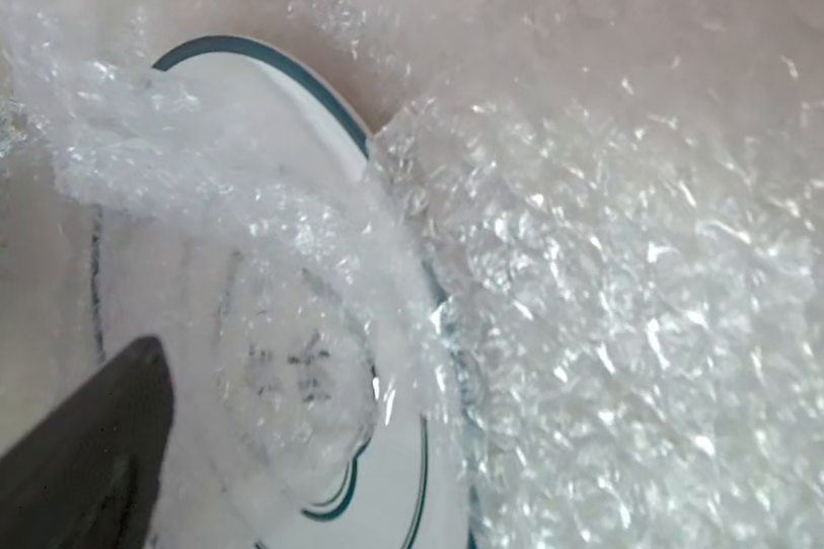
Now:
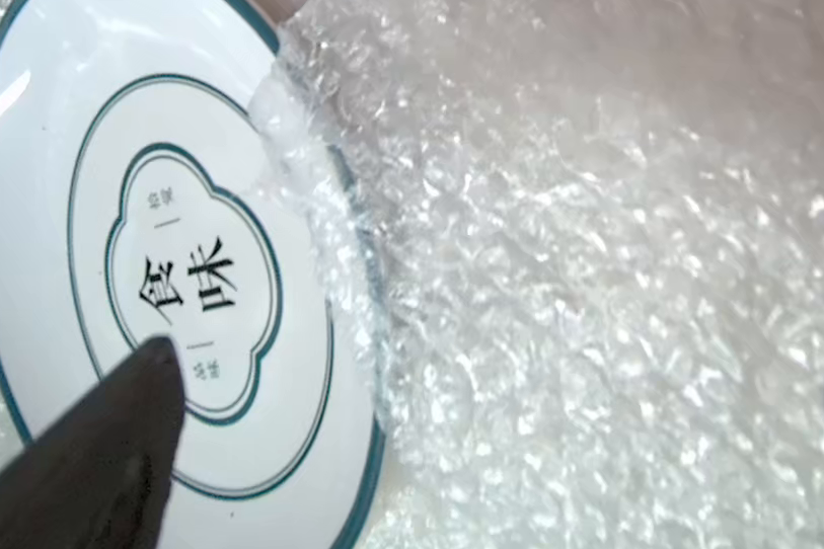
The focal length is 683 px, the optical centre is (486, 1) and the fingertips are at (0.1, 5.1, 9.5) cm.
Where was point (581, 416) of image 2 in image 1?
out of view
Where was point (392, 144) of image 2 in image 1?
[481, 264]
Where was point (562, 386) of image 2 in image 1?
[669, 535]
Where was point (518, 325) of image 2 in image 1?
[621, 465]
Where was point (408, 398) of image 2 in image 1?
[508, 529]
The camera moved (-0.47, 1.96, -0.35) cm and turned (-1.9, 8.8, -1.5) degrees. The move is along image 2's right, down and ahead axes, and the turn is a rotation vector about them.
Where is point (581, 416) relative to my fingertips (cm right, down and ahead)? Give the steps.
Same point in image 1: out of view, so can't triangulate
Estimated depth ~ 15.3 cm
Right of the camera ~ 2.1 cm
Down from the camera ~ 8.7 cm
From the fingertips = (right, down, depth) - fingertips = (2.1, 8.7, 15.3) - (0.1, 5.1, 9.5) = (2.0, 3.6, 5.8) cm
Between the fingers? no
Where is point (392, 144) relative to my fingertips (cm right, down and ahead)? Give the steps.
Same point in image 1: (481, 264)
Lens distortion: small, but non-square pixels can throw off triangulation
Estimated depth ~ 16.8 cm
Right of the camera ~ -2.3 cm
Down from the camera ~ 3.3 cm
From the fingertips = (right, down, depth) - fingertips = (-2.3, 3.3, 16.8) - (0.1, 5.1, 9.5) = (-2.4, -1.8, 7.3) cm
Between the fingers? no
